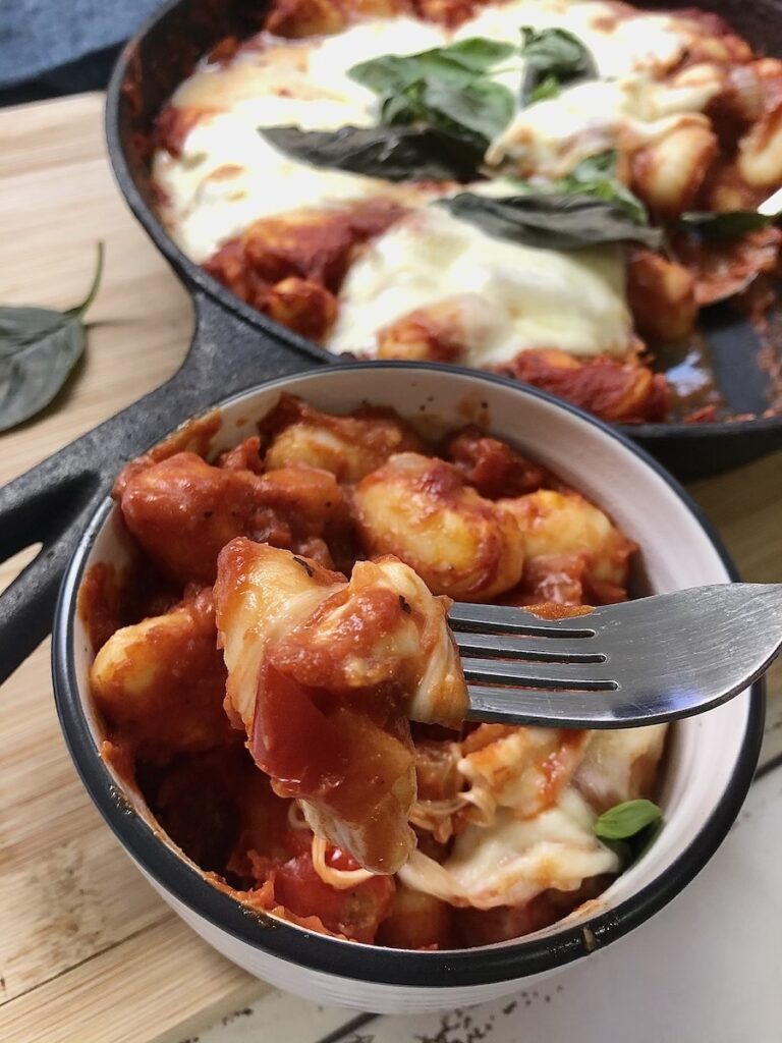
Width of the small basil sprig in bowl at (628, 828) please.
0.013 m.

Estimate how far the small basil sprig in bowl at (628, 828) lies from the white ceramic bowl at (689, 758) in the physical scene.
0.023 m.

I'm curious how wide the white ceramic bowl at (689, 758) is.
0.132 m.

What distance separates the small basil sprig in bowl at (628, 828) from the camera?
0.280 m.

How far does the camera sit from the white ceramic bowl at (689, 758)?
0.293 m.

